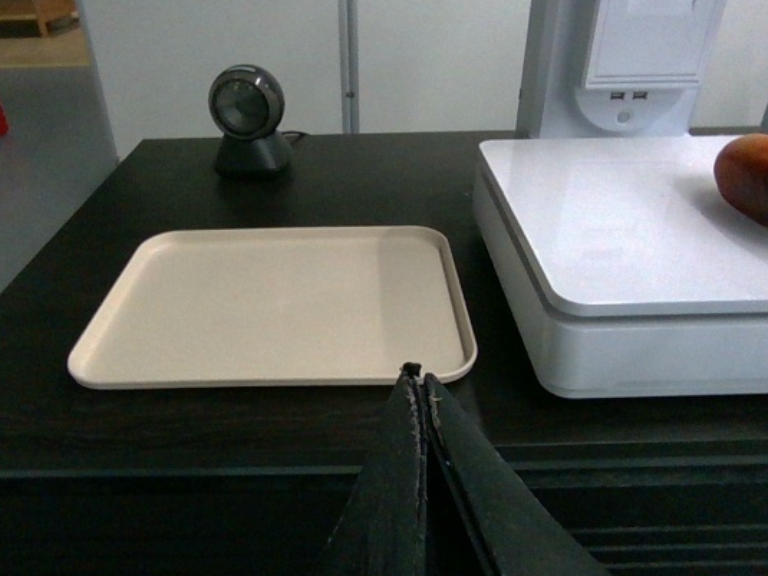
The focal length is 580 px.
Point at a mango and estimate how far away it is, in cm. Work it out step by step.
Location: (767, 184)
Opposite edges: (761, 134), (761, 224)
Size in the image = 224 − 134 = 90 px
Actual size ≈ 6.7 cm
Depth = focal length × actual size / size in the image = 580 × 6.7 / 90 = 43.2 cm
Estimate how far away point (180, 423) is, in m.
0.391
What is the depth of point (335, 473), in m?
0.373
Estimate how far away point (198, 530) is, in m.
0.397
